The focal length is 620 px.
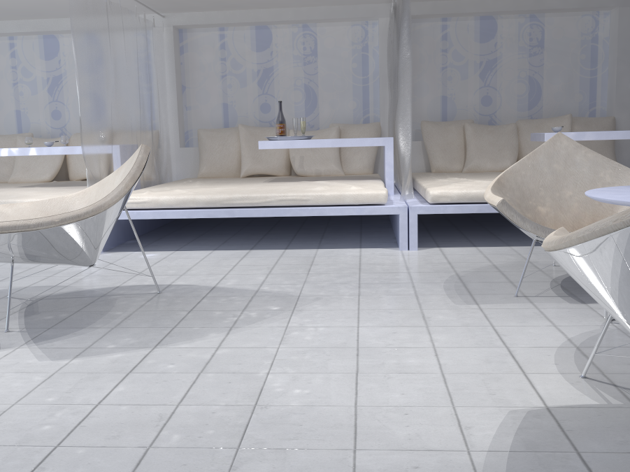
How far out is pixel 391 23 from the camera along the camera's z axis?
5460 mm

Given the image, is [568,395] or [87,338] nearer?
[568,395]

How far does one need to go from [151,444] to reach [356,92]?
5.04 m

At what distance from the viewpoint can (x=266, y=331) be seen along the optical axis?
8.20 feet

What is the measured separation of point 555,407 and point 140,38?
4829mm

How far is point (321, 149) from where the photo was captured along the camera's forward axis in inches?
232

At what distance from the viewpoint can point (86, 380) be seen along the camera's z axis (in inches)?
80.4

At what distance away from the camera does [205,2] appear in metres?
5.56

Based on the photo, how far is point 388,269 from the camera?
3581mm

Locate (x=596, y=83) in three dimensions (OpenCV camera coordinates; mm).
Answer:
(2731, -1478, 5980)

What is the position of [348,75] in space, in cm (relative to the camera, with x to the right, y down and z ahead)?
(33, -160, 615)

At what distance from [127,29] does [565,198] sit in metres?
3.70

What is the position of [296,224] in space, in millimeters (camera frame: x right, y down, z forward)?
(-168, -100, 5524)

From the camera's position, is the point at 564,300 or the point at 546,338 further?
the point at 564,300

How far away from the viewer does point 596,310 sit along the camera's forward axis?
2.66 metres

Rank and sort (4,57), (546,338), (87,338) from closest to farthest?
(546,338) → (87,338) → (4,57)

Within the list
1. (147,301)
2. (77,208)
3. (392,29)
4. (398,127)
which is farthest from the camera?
(392,29)

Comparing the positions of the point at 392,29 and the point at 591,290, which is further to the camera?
the point at 392,29

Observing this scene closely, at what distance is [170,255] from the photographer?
13.8 ft

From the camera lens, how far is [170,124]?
243 inches

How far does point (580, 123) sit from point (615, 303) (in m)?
4.77

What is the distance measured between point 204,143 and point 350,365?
4352mm

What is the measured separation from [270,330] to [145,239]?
272cm
